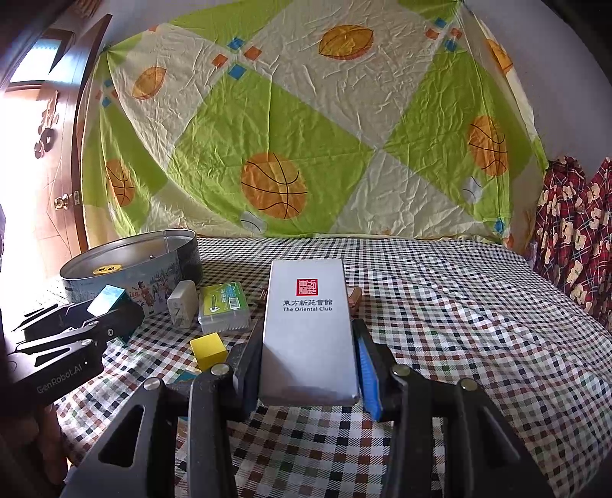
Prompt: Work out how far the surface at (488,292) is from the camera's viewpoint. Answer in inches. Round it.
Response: 11 in

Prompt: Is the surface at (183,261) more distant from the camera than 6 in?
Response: yes

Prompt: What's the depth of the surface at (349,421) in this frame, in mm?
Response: 124 mm

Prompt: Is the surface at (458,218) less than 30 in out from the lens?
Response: yes

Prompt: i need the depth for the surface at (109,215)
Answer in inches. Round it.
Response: 23 in

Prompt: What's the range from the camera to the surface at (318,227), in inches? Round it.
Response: 22 in

